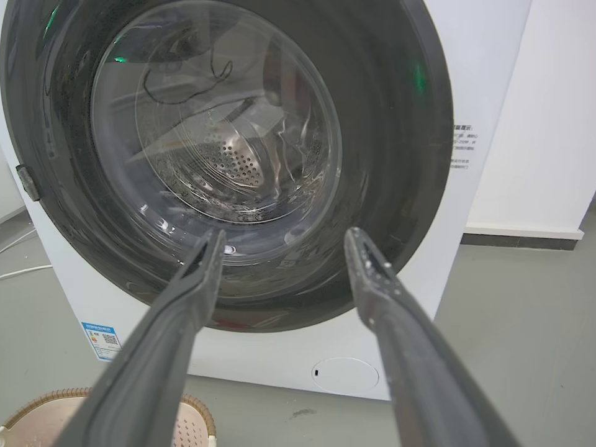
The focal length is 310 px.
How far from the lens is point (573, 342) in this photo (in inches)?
28.52

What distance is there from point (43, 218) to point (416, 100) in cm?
52.6

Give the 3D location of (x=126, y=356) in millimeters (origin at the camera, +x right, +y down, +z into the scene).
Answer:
(-37, 29, 64)

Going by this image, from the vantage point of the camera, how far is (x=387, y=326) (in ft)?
0.265

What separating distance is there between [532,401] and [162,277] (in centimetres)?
73.1

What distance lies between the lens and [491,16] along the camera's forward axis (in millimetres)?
273

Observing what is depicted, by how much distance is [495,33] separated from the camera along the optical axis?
27.9cm

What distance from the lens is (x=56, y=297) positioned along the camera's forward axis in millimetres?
836

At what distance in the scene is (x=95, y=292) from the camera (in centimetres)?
50.5

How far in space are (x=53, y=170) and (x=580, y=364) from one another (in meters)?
1.049

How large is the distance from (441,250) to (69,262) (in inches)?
22.17

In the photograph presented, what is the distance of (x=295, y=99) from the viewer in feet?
1.137

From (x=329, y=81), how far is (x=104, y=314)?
1.791 feet

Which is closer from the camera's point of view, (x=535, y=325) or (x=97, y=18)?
(x=97, y=18)

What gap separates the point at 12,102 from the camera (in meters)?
0.320

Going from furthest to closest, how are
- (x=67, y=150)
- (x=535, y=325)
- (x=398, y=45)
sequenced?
(x=535, y=325) > (x=67, y=150) > (x=398, y=45)

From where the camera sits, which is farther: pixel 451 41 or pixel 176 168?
pixel 176 168

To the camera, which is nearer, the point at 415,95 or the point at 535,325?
the point at 415,95

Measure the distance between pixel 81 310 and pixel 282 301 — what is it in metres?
0.406

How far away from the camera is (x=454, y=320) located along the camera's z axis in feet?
2.580

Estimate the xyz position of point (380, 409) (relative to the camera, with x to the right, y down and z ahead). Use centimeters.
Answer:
(15.6, 35.7, 59.3)

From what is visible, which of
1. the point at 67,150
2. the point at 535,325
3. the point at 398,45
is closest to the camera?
the point at 398,45

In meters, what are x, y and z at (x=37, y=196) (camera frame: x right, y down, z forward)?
(-0.342, -0.035, 0.372)
